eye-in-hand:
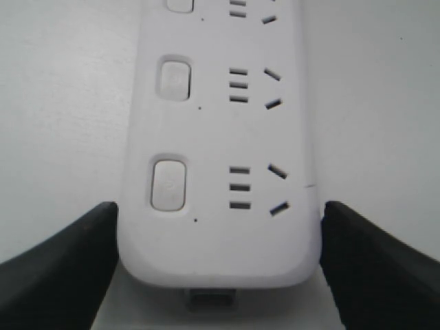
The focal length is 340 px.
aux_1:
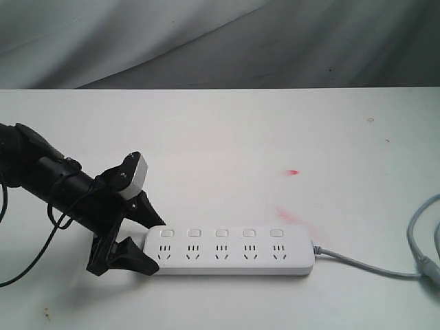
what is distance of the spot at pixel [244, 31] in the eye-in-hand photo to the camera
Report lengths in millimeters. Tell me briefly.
It's 144 millimeters away.
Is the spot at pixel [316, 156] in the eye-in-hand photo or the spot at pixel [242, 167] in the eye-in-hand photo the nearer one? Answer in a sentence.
The spot at pixel [242, 167] in the eye-in-hand photo is nearer the lens.
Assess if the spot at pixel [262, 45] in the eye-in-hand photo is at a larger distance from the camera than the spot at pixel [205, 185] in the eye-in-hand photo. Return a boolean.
True
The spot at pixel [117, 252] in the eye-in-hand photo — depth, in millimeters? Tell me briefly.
Roughly 81 millimeters.
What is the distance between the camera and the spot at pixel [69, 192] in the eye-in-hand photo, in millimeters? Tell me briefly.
It's 137 millimeters away.
